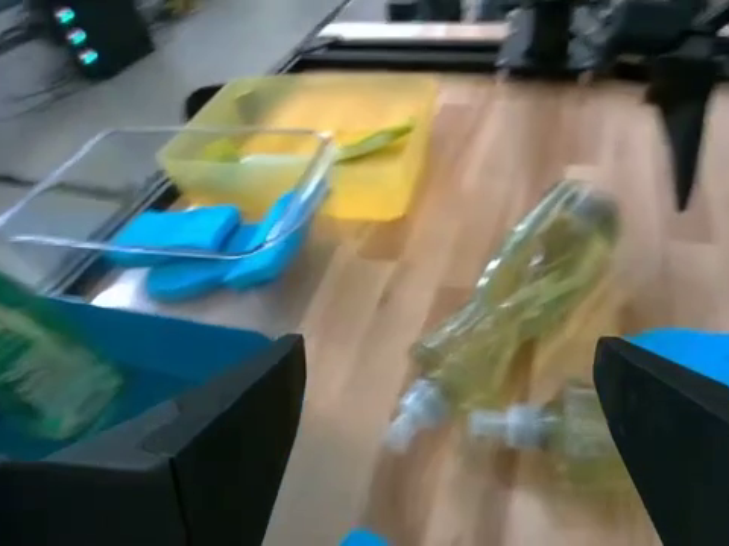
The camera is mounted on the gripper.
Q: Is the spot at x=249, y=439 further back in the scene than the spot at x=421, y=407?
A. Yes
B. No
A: B
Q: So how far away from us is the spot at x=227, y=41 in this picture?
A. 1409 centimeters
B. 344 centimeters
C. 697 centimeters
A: B
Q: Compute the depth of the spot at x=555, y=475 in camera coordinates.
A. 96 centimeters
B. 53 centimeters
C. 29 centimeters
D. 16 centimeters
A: C
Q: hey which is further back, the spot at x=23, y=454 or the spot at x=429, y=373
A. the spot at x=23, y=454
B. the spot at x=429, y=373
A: A
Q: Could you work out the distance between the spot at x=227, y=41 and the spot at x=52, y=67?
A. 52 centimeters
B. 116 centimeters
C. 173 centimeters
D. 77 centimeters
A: B
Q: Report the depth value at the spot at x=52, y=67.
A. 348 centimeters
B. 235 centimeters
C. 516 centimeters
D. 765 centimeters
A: A
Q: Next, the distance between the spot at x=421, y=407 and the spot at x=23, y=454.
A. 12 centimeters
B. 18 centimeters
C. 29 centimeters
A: C
